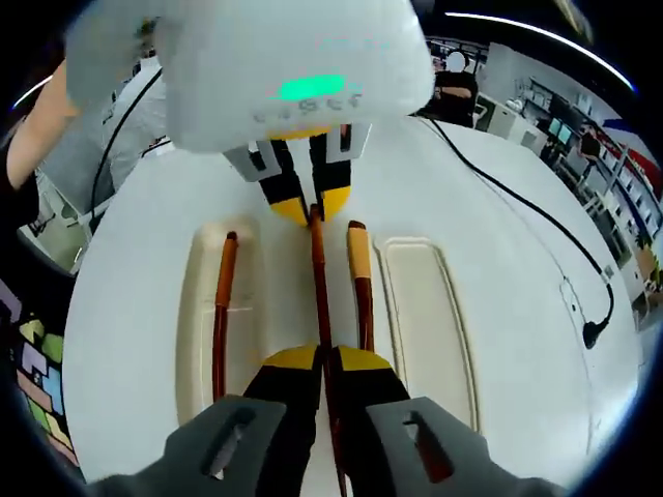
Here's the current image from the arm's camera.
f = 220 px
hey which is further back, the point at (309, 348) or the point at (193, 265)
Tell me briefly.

Farther: the point at (193, 265)

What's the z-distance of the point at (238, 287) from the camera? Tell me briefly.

0.142 metres or so.

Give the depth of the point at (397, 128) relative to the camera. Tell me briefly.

Approximately 0.339 metres.

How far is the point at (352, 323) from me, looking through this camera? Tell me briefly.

About 0.132 metres.

